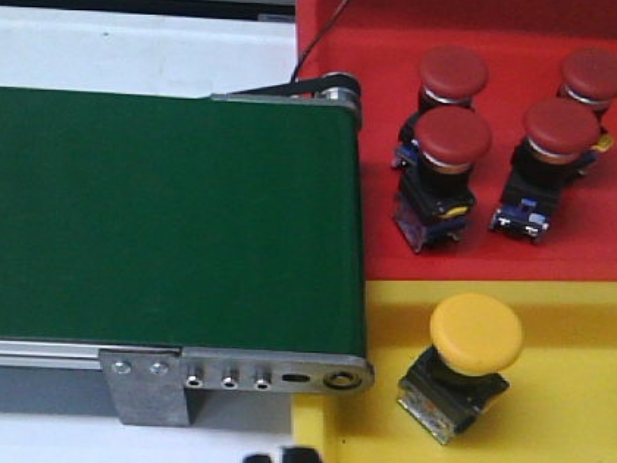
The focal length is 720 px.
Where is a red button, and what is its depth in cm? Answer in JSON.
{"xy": [453, 135], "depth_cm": 35.7}
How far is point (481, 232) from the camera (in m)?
0.422
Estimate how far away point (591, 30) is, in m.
0.521
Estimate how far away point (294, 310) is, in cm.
30.7
